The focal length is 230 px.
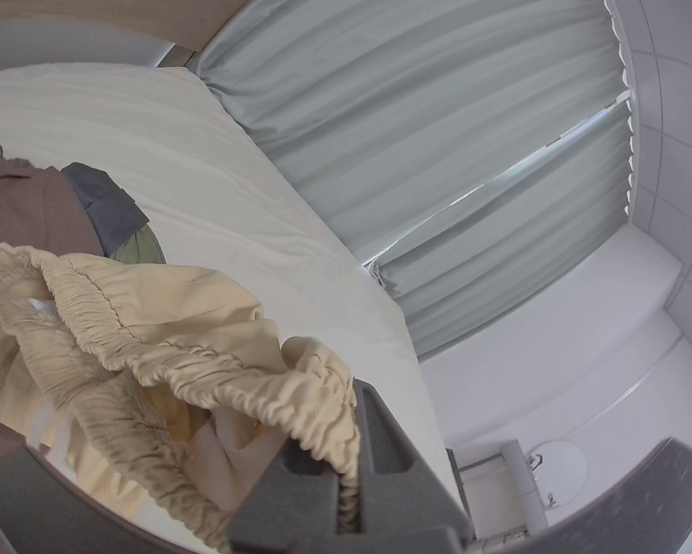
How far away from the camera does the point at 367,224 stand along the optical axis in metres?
1.326

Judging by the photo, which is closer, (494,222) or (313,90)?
(313,90)

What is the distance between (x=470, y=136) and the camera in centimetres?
101.8

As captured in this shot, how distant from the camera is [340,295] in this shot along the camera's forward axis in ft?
2.923

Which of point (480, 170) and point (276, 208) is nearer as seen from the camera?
point (276, 208)

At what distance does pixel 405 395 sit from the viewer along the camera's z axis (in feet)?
3.011

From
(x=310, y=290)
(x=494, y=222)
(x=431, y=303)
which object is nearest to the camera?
(x=310, y=290)

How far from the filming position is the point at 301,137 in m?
1.003

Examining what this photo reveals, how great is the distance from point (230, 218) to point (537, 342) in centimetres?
249.1

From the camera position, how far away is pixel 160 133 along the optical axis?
1.329 ft

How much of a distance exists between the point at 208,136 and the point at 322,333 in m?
0.716

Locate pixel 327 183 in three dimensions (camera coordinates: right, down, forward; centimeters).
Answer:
(-9.6, -48.3, 115.4)

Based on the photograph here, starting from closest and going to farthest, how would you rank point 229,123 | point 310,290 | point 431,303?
point 310,290 → point 229,123 → point 431,303

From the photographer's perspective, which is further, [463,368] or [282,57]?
[463,368]

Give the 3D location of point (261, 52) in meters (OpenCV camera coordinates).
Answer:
(-0.360, -0.947, 0.699)

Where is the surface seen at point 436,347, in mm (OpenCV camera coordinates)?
(879, 690, 2158)

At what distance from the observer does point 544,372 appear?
164.6 centimetres

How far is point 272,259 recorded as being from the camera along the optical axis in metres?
0.613

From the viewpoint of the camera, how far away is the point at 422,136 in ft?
3.321

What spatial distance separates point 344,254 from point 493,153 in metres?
1.025

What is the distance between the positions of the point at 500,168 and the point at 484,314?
4.233 ft

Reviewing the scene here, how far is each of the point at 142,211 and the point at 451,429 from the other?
2.588 m

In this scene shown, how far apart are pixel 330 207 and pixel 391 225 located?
0.370m
